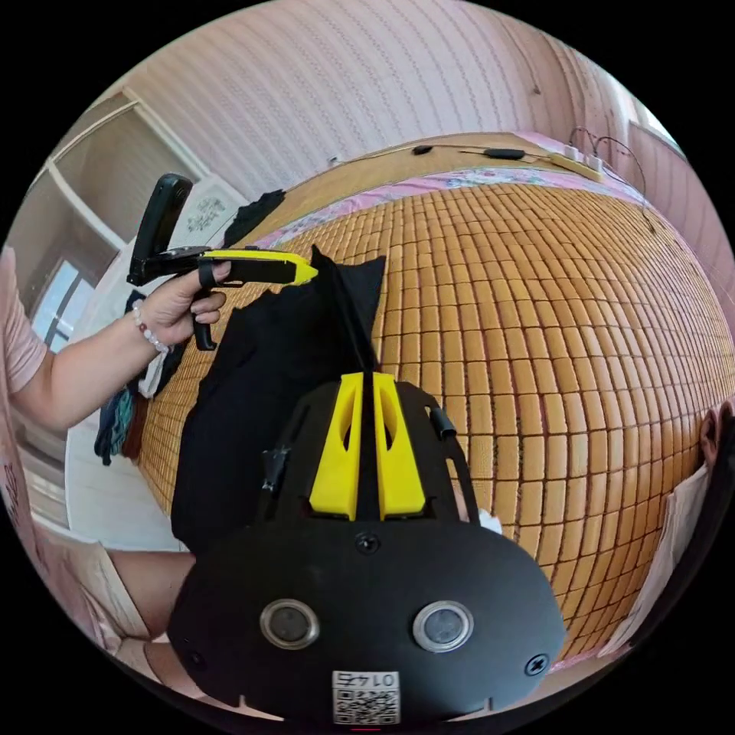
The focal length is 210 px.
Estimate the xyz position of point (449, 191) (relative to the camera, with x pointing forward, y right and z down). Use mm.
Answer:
(363, 186, -418)

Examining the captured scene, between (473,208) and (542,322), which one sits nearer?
(542,322)

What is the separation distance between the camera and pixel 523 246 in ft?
0.759

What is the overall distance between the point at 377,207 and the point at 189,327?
0.492m

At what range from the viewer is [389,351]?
0.246 metres

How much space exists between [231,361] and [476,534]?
16.78 inches

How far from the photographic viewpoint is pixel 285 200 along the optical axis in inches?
37.50

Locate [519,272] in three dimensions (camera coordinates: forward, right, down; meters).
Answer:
(0.220, 0.197, -0.132)

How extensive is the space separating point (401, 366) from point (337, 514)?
188mm

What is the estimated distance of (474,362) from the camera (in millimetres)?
201

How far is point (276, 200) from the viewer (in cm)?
97.7

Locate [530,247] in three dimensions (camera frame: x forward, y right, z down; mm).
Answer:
(226, 235, -185)

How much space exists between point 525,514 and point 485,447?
71 millimetres

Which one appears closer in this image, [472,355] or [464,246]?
[472,355]

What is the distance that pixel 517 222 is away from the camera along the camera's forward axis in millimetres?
253

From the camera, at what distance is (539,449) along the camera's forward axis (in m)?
0.141

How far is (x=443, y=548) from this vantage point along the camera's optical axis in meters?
0.041

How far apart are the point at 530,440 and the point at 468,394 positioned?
2.85 inches

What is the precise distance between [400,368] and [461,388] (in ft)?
0.224

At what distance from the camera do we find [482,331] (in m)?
0.212

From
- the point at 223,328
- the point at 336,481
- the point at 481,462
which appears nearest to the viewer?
the point at 336,481

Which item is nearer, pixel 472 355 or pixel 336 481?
pixel 336 481

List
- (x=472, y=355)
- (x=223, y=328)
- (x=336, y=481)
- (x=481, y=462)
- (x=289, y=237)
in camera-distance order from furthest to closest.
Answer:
(x=289, y=237)
(x=223, y=328)
(x=472, y=355)
(x=481, y=462)
(x=336, y=481)
